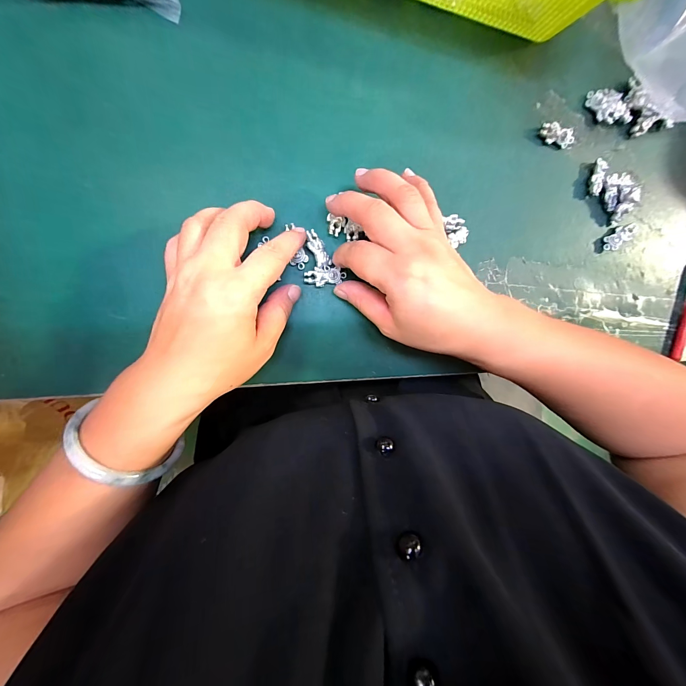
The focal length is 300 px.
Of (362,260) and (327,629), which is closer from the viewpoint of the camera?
(327,629)

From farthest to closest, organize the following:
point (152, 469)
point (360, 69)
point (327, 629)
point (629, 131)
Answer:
point (629, 131), point (360, 69), point (152, 469), point (327, 629)

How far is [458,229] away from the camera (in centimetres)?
24.9

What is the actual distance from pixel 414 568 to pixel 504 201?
0.921 feet

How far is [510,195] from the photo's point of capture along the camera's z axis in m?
0.262

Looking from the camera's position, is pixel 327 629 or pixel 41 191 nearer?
pixel 327 629

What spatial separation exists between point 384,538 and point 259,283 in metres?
0.149

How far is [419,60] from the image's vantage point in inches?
9.43

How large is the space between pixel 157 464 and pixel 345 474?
0.428 feet

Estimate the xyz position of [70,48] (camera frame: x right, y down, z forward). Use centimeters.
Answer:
(-18.4, -19.9, 20.4)

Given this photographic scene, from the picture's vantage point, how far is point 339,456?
0.161 meters

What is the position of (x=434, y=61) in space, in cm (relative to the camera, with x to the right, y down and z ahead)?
(7.4, -22.6, 24.2)

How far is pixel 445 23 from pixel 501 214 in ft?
0.509

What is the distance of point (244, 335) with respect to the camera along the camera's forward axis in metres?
0.178

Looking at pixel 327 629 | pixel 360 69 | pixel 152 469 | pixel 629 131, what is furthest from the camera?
pixel 629 131

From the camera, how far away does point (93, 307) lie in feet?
0.718

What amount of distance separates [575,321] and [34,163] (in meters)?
0.446

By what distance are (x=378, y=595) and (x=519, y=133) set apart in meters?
0.335

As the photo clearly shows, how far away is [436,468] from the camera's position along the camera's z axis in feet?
0.498

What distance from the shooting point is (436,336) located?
0.642 feet

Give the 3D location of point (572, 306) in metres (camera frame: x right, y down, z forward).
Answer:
(0.212, -0.033, 0.277)

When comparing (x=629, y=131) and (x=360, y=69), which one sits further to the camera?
(x=629, y=131)

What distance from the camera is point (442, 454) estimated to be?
0.161 metres
